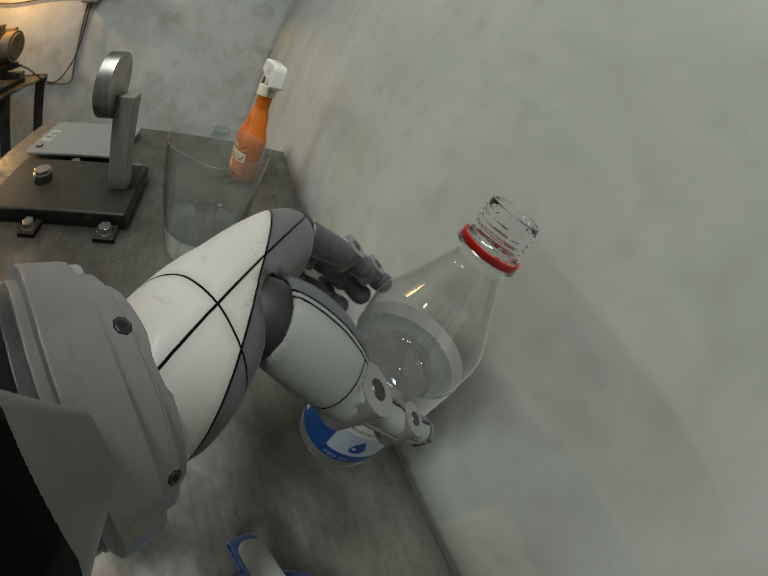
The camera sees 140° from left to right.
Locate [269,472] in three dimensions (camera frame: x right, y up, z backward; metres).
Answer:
(-0.093, -0.150, -0.215)

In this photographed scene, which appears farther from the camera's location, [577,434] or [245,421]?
[245,421]

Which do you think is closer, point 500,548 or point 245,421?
point 500,548

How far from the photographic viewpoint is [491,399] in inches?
8.22

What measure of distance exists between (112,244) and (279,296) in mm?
367

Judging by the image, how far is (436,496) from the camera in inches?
9.44

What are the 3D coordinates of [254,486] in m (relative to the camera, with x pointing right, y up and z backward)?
(-0.102, -0.156, -0.200)

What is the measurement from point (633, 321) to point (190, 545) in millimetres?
318

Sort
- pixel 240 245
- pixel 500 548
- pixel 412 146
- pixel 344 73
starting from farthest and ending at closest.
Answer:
pixel 344 73 > pixel 412 146 > pixel 500 548 > pixel 240 245

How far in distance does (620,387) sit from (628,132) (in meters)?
0.148

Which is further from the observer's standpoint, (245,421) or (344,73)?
(344,73)

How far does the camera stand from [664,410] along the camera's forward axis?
0.110 meters

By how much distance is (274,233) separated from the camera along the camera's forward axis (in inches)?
3.91

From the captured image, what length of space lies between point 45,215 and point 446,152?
489 millimetres

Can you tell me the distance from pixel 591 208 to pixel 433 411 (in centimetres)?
20.1

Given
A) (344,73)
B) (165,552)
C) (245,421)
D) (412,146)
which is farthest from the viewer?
(344,73)

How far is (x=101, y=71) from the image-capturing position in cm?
18.6

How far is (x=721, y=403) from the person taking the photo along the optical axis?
8.3 centimetres

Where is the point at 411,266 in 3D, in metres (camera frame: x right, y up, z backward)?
(0.026, 0.020, -0.293)

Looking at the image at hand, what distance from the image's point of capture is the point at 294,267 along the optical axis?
0.345ft

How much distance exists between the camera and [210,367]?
0.184ft

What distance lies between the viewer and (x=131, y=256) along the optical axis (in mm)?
288

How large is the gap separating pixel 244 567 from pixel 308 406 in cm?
15.2
